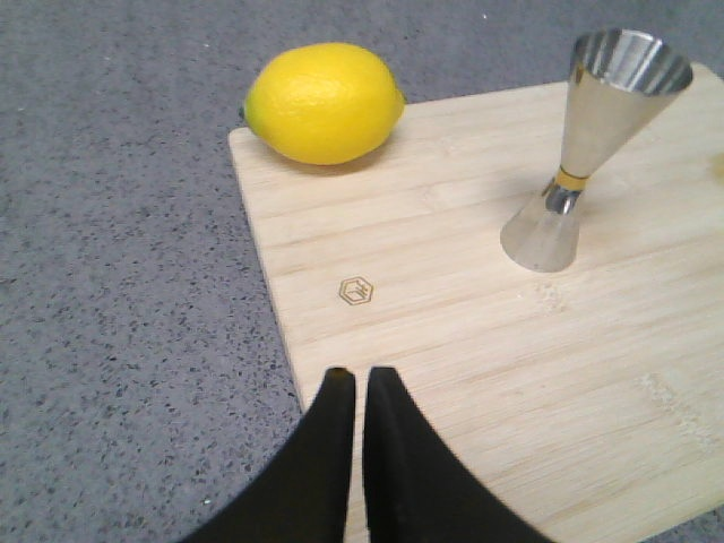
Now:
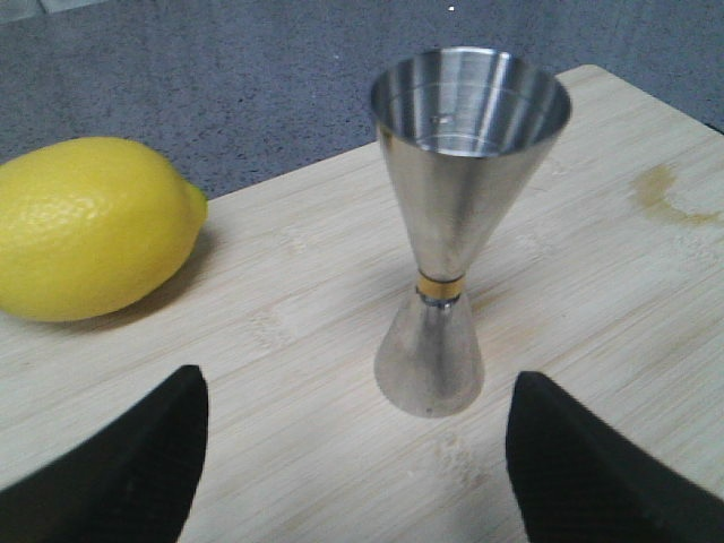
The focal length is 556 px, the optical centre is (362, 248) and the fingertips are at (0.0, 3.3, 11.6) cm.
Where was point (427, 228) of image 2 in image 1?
[582, 134]
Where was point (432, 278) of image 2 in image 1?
[569, 173]
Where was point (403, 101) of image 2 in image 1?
[591, 55]
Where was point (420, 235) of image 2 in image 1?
[575, 139]
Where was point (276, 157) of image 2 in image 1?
[431, 87]
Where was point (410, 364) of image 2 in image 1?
[533, 232]
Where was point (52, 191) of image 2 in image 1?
[330, 74]
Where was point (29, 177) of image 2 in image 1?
[315, 61]
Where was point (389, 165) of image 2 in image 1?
[571, 91]
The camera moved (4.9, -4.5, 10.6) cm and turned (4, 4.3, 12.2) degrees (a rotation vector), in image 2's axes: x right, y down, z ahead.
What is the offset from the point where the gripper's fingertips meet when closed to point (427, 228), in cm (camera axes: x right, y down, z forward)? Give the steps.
In image 1: (582, 134)
Lens distortion: small
With the camera's turn undone = (582, 134) rotated by (-4, -4.3, -12.2) degrees = (509, 138)
Parallax in y = 138 − 228 = -90 px
Pixels from centre = 138 − 248 = -110 px
Depth = (focal length × move down − pixels from centre × move ahead) ÷ parallax = (556 × (-4.5) − (-110) × 10.6) ÷ (-90) = (-2502 − (-1166)) ÷ (-90) = -1336 ÷ (-90) = 14.8 cm
Right of the camera = (x − centre x) × depth ÷ focal length = (427 − 362) × 14.8 ÷ 556 = 1.7 cm
Down from the camera = (y − centre y) × depth ÷ focal length = (228 − 248) × 14.8 ÷ 556 = -0.5 cm
From the fingertips = (right, down, depth) − fingertips = (1.7, -0.5, 14.8) − (0.0, 3.3, 11.6) = (1.7, -3.8, 3.2) cm
Between the fingers? no
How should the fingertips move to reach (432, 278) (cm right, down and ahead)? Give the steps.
In image 1: (569, 173)
Lens distortion: small
With the camera's turn undone = (569, 173) rotated by (-4, -4.3, -12.2) degrees = (506, 177)
Parallax in y = 177 − 278 = -101 px
Pixels from centre = 177 − 248 = -71 px
Depth = (focal length × move down − pixels from centre × move ahead) ÷ parallax = (556 × (-4.5) − (-71) × 10.6) ÷ (-101) = (-2502 − (-752.6)) ÷ (-101) = -1749.4 ÷ (-101) = 17.3 cm
Right of the camera = (x − centre x) × depth ÷ focal length = (432 − 362) × 17.3 ÷ 556 = 2.2 cm
Down from the camera = (y − centre y) × depth ÷ focal length = (278 − 248) × 17.3 ÷ 556 = 0.9 cm
From the fingertips = (right, down, depth) − fingertips = (2.2, 0.9, 17.3) − (0.0, 3.3, 11.6) = (2.2, -2.4, 5.7) cm
Between the fingers? no
